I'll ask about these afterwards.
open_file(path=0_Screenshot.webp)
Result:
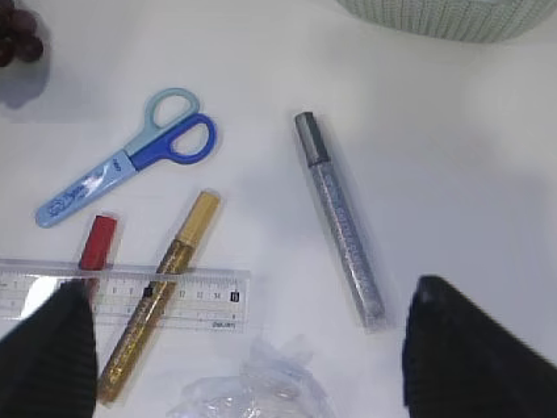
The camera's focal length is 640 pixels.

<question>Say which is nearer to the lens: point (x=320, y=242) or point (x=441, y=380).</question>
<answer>point (x=441, y=380)</answer>
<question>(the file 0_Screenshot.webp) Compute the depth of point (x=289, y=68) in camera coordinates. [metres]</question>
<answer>0.397</answer>
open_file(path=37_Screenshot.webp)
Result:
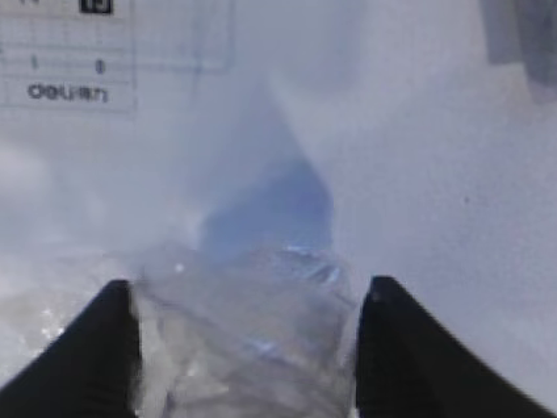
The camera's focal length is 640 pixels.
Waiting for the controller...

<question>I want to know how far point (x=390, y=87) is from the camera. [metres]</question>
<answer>0.116</answer>
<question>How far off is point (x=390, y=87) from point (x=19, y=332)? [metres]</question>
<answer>0.096</answer>
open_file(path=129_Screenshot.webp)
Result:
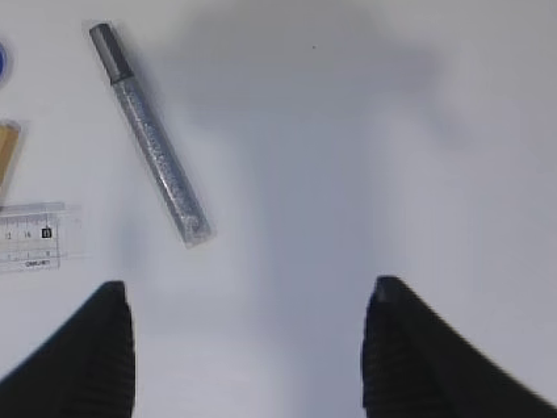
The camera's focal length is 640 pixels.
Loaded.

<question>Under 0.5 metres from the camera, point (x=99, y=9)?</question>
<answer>yes</answer>
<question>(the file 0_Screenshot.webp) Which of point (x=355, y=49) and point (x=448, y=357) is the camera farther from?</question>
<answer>point (x=355, y=49)</answer>
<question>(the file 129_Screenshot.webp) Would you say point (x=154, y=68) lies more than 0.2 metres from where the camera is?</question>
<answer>yes</answer>
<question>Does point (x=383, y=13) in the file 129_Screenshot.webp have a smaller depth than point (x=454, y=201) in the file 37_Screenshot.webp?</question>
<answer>no</answer>
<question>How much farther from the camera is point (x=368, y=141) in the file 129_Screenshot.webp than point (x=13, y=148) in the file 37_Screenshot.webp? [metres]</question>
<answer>0.234</answer>
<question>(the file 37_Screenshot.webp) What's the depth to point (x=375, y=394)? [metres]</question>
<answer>0.109</answer>
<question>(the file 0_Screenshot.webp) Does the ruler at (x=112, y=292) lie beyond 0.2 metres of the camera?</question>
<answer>yes</answer>
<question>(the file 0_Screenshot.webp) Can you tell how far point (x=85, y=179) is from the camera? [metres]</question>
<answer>0.395</answer>
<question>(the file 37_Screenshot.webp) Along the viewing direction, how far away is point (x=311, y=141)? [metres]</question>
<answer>0.121</answer>
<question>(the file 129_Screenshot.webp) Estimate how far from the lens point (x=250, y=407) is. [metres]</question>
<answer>0.355</answer>
